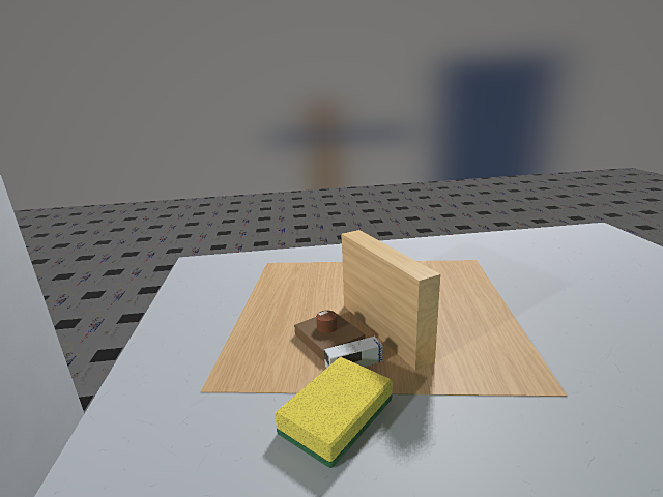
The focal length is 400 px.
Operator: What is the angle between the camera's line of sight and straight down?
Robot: 68°
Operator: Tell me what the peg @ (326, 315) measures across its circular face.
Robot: 1.0 inches
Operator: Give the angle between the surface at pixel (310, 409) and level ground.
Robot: 0°
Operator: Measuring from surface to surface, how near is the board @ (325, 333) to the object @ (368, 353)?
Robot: 0.2 inches
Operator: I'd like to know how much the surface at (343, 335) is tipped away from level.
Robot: 1°
